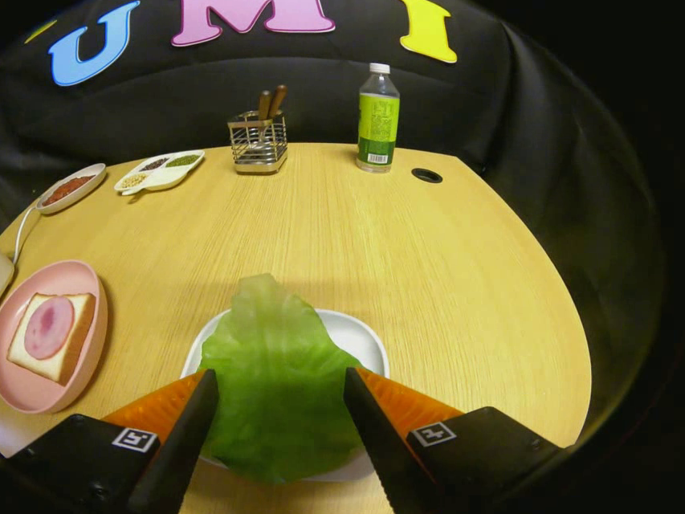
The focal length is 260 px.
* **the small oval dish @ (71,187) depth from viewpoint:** 33.2cm
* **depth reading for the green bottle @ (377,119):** 34.1cm
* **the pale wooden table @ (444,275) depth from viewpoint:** 26.0cm
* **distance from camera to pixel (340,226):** 30.3cm
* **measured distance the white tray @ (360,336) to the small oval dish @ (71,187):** 68.0cm
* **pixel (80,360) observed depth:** 10.6cm
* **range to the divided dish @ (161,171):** 37.3cm
